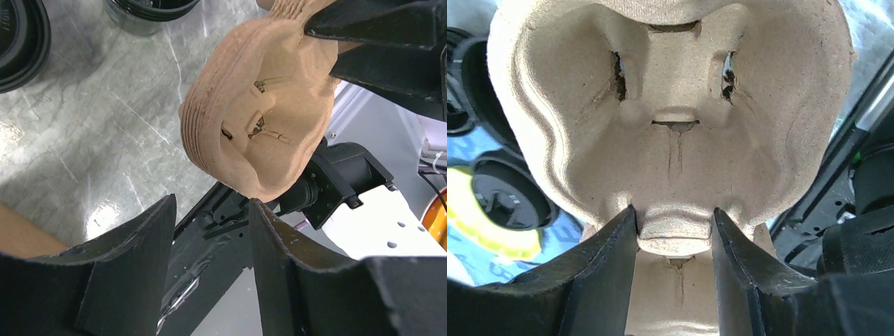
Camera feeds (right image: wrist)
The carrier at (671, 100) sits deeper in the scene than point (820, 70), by 2.3 in.
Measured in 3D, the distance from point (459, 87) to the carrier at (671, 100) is 6.3 in.
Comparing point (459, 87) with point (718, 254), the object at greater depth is point (459, 87).
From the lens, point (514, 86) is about 3.8 in away.
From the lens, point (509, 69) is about 3.7 in away.
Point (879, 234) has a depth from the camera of 6.6 in.
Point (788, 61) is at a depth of 4.0 in.
